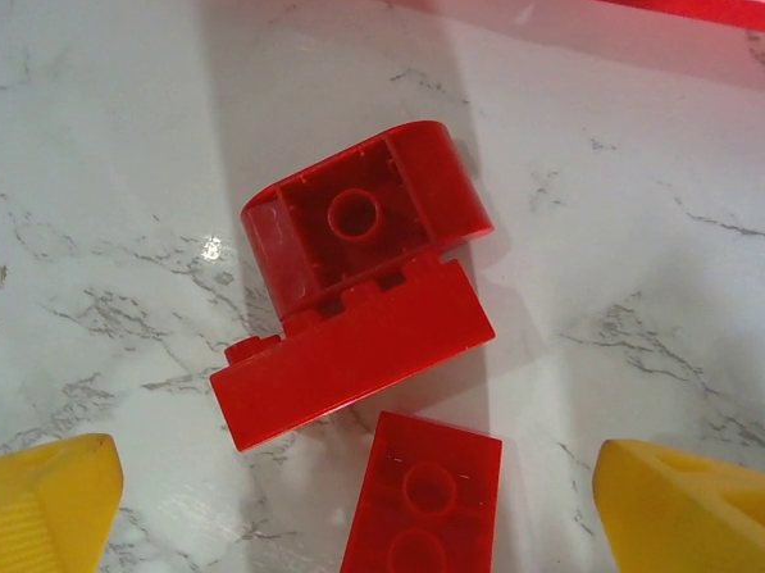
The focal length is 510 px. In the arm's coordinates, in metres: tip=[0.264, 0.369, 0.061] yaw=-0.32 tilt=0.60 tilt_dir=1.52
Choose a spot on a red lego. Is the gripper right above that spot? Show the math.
Red lego: pixel (427, 505)
Spot straight below the gripper: (384, 430)
Gap right in the picture: about 0.011 m
Gap up in the picture: about -0.016 m
Picture right, in the arm's axes = (cos(yaw), sin(yaw)) = (cos(-0.32), sin(-0.32)) = (0.949, -0.315)
Picture up, in the arm's axes = (-sin(yaw), cos(yaw)) = (0.315, 0.949)
Move = gap right * picture right + gap up * picture up = 0.011 * (0.949, -0.315) + (-0.016) * (0.315, 0.949) = (0.005, -0.019) m
New position = tip + move = (0.264, 0.369) + (0.005, -0.019) = (0.269, 0.350) m
Distance to move = sqrt(0.005^2 + (-0.019)^2) = 0.01965 m
Lined up (within 0.02 m)? 0.01965 < 0.02, so yes
